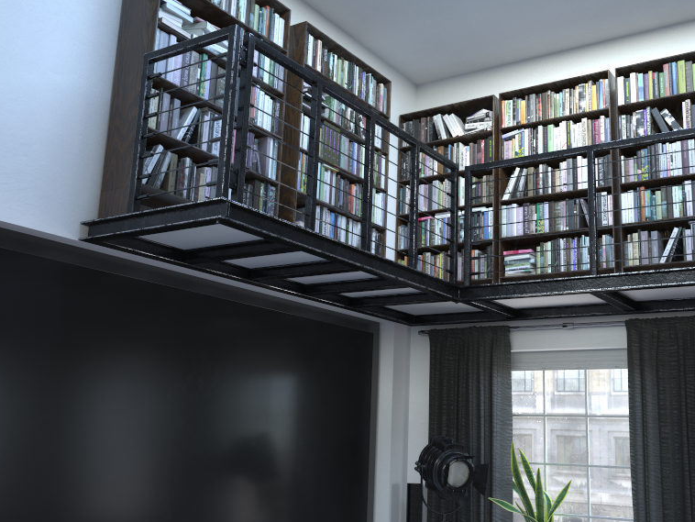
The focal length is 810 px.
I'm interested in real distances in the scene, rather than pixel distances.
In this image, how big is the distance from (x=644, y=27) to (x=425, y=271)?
7.92ft

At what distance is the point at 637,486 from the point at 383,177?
2725 millimetres

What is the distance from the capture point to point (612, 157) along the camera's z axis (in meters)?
5.56

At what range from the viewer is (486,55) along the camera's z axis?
6394 mm

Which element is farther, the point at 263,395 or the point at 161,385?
the point at 263,395

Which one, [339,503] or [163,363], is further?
[339,503]

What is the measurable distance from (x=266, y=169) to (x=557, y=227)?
2.18 metres

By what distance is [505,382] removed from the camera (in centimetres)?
590

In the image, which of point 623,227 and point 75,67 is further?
point 623,227

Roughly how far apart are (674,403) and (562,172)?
177cm

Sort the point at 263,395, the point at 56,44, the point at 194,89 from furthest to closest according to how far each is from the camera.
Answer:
the point at 263,395 > the point at 194,89 > the point at 56,44

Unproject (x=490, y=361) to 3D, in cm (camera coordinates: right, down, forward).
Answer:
(106, 75, 598)

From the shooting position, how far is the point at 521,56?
6.38 metres

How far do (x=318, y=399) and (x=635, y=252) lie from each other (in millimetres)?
2385

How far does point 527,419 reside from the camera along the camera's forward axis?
5.99m

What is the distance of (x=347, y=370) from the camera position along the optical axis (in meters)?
5.99

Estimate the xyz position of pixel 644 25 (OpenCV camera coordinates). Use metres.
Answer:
(2.16, -1.72, 5.80)

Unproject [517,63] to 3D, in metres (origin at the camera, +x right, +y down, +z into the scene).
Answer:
(1.37, -1.59, 6.47)

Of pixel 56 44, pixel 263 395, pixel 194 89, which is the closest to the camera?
pixel 56 44

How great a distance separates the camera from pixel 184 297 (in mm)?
4744

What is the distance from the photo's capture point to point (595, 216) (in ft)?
16.0

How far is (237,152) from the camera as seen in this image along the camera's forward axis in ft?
12.1

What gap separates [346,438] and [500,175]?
2245 mm
